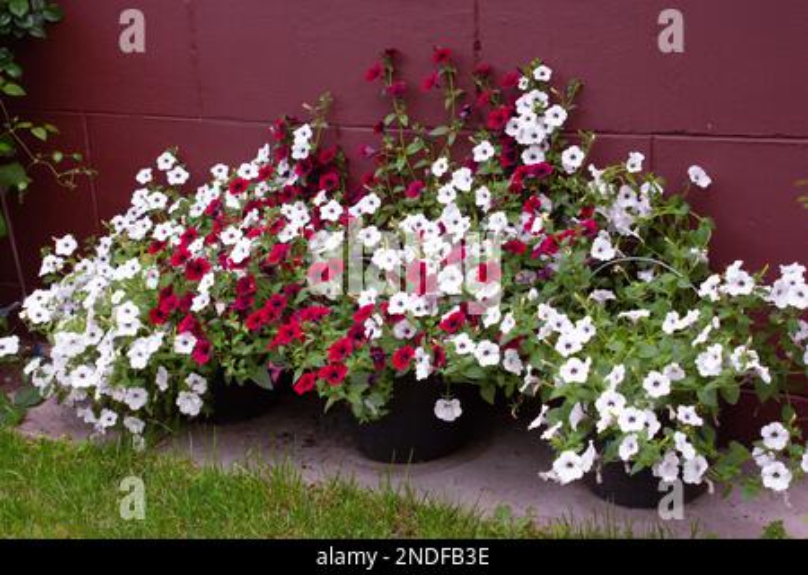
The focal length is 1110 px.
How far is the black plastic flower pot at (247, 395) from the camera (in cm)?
363.5
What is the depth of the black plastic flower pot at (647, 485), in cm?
294.3
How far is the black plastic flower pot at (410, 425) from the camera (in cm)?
325.6
